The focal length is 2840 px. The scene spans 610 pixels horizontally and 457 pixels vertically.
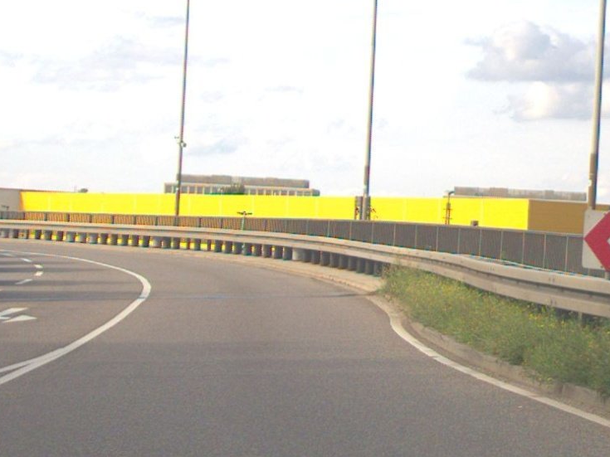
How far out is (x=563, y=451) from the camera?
17.1 metres

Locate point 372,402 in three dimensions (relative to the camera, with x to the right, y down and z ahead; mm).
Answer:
(498, 1278, 20978)

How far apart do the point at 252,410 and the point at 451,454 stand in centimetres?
364

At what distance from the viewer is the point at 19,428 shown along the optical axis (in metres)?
18.7

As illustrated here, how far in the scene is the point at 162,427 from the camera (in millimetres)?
18688

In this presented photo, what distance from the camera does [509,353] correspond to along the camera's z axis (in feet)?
84.2

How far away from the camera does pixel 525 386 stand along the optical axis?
22840 millimetres

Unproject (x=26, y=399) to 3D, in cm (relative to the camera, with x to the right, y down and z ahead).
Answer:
(-207, 126, 2118)

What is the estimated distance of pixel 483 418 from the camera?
19644 mm

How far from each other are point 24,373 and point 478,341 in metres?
5.38

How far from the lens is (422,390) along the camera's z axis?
22.4 meters

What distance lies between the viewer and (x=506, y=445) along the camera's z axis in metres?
17.4

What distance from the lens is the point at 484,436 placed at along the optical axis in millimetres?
18098

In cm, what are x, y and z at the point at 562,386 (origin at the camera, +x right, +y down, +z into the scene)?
(204, 125, 2251)
